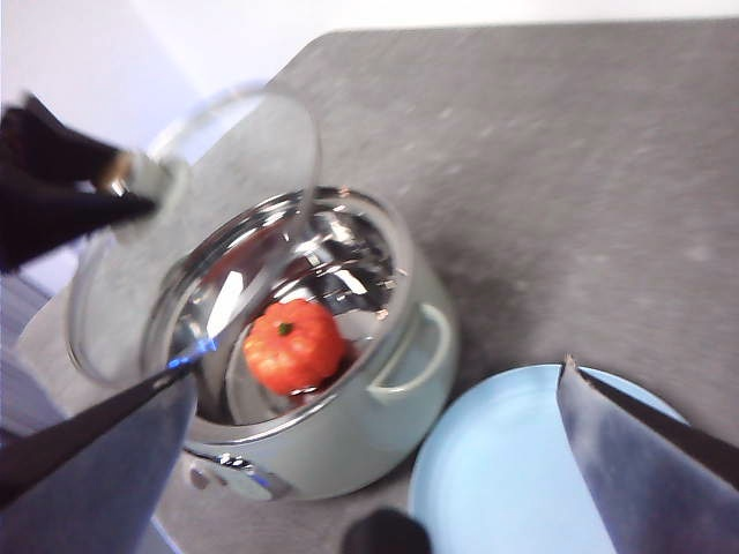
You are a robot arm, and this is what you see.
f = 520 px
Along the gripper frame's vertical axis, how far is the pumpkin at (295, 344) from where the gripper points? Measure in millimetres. 122 mm down
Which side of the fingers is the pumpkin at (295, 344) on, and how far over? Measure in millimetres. 64 mm to the left
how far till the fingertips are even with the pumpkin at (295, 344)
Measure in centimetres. 24 cm
